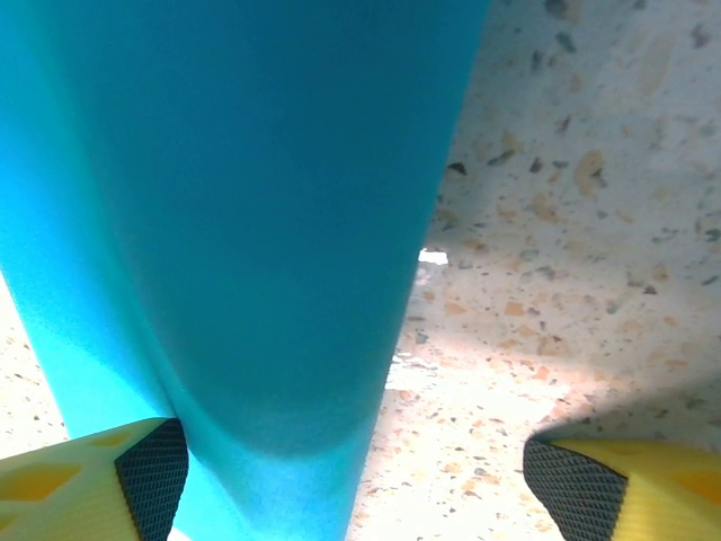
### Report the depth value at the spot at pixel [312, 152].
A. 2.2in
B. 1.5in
A

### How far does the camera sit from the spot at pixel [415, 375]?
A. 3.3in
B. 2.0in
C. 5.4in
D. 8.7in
A

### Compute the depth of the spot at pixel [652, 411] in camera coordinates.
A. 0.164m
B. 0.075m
B

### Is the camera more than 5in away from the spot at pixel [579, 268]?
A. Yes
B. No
B

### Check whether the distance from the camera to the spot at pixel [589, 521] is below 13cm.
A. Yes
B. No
A

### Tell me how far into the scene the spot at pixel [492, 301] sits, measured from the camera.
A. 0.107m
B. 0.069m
B

